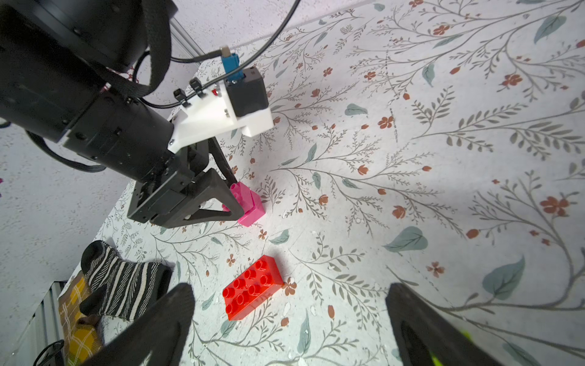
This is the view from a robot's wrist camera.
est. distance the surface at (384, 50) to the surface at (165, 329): 0.35 m.
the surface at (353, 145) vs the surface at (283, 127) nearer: The surface at (353, 145).
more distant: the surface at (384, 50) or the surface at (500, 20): The surface at (384, 50).
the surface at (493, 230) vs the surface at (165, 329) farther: The surface at (493, 230).
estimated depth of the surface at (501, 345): 0.13 m.
